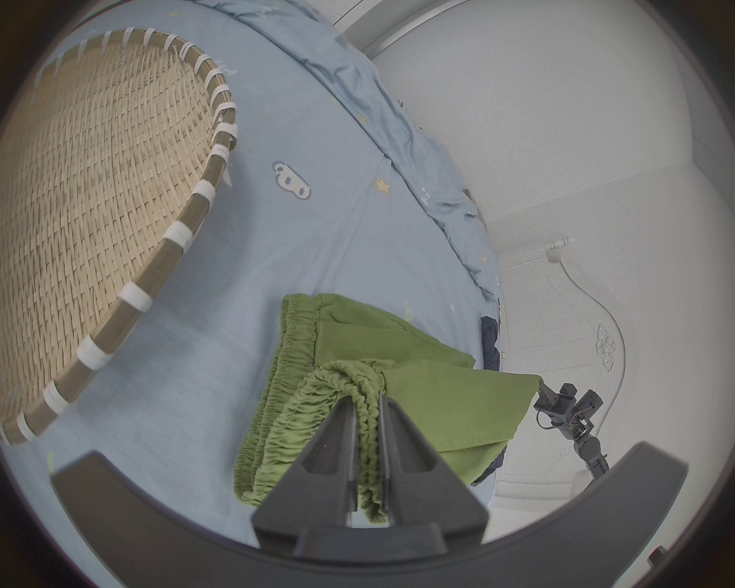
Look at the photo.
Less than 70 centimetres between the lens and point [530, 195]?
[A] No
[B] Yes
[A] No

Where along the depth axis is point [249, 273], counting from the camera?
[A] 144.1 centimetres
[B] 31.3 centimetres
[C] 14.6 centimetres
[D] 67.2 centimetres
[C] 14.6 centimetres

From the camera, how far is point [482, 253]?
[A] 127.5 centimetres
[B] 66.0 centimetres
[B] 66.0 centimetres

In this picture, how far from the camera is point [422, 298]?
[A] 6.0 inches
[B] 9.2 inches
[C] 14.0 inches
[C] 14.0 inches

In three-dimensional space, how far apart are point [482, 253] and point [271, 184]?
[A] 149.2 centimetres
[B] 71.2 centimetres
[B] 71.2 centimetres

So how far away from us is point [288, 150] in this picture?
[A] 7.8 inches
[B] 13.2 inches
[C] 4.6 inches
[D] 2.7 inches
[A] 7.8 inches

